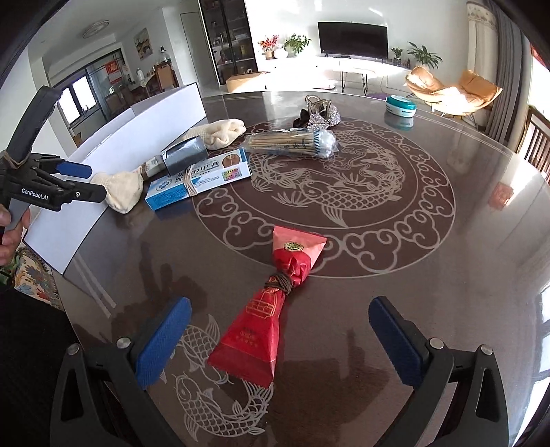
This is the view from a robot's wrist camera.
1. In this picture, how far from the camera is the teal round tin at pixel <400, 104>, in cm? Round it. Tell me briefly.
Roughly 33 centimeters from the viewpoint.
2. In this picture, how far from the camera is the red packet at pixel <295, 254>, in cm? Round it. Tell me briefly.
15 centimeters, roughly.
3. Which is closest to the camera between pixel <387, 364> and pixel <220, 327>? Tell me briefly.
Pixel <387, 364>, it seems.
4. Note to self: check how much farther pixel <129, 102> is from the camera than pixel <358, 157>. Measure in cm. Round it. Tell me briefly.
Roughly 279 centimeters farther from the camera.
5. Pixel <120, 107> and pixel <457, 243>: which of them is farther from the lens? Tell me briefly.
Pixel <120, 107> is further.
